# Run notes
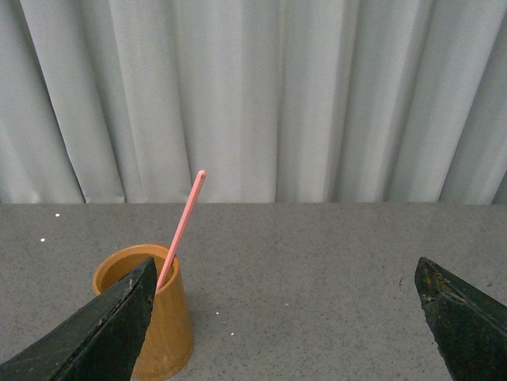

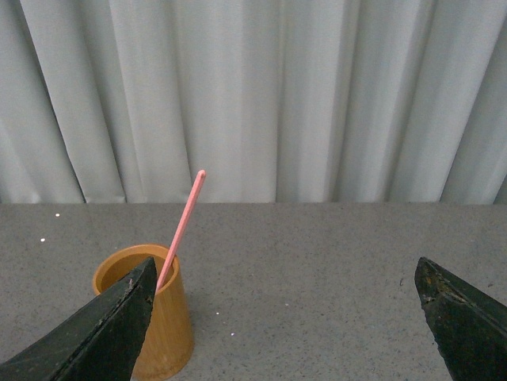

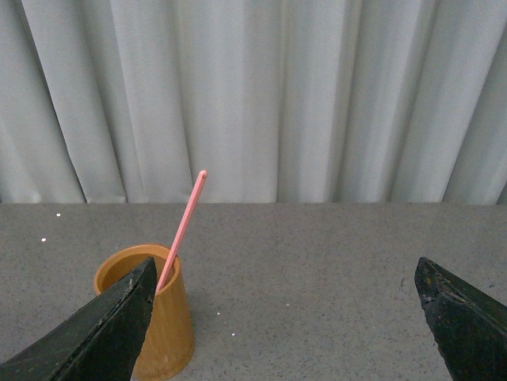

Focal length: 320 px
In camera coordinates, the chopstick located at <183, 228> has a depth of 0.31 m.
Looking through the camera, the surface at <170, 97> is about 0.54 m away.
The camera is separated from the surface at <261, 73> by 0.53 m.
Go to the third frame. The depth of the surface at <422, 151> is 0.64 m.
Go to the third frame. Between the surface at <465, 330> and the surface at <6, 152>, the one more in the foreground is the surface at <465, 330>.
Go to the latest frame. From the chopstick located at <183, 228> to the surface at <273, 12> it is 0.37 m.
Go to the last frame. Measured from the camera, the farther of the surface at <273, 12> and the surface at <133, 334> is the surface at <273, 12>.
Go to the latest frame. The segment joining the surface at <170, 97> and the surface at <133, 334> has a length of 0.51 m.
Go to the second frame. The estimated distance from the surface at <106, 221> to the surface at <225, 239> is 0.24 m.
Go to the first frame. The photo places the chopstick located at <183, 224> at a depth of 0.31 m.
